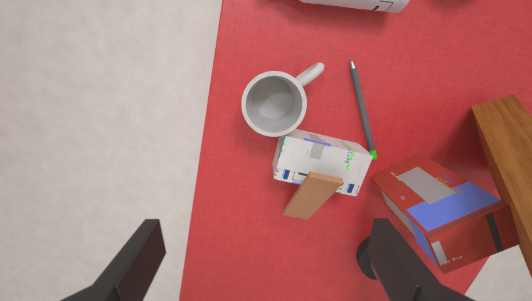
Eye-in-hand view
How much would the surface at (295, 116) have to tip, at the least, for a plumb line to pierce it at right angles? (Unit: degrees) 87 deg
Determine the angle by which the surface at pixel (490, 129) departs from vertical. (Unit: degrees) 0 deg
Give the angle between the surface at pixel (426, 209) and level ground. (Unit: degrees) 90 deg
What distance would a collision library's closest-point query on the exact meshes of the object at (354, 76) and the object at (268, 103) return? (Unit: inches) 2 inches
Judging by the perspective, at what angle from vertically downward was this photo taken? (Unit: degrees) 19 deg
